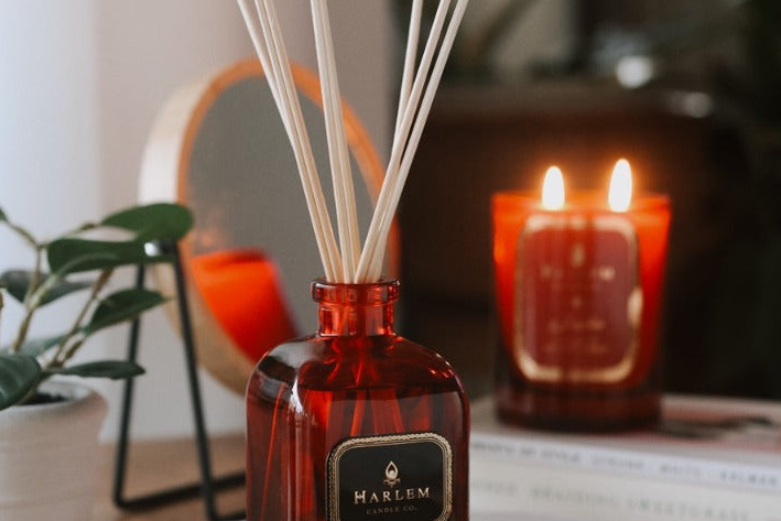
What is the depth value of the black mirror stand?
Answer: Estimated at 0.903m.
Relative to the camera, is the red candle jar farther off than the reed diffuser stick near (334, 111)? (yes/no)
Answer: yes
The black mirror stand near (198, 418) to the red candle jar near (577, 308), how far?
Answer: Around 0.161m.
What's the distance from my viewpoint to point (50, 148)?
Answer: Maybe 1.040m.
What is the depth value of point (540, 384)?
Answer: 0.919m from the camera.
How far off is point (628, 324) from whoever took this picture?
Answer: Estimated at 0.906m.
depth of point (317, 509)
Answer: Depth: 0.716m.
